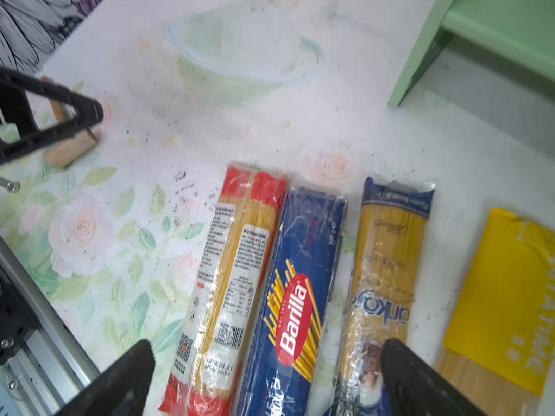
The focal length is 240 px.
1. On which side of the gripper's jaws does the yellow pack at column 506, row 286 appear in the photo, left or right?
Right
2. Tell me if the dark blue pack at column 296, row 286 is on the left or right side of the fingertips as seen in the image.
Right
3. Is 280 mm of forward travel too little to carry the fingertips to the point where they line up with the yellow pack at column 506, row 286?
Nope
